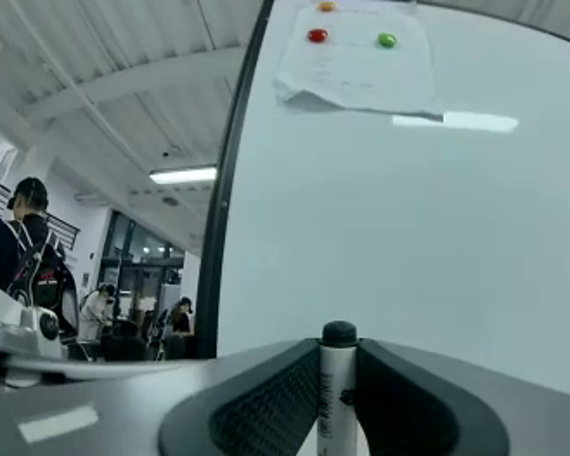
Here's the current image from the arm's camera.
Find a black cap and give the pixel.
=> (338, 335)
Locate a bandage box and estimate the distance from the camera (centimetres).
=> not in view
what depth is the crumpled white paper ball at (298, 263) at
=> not visible
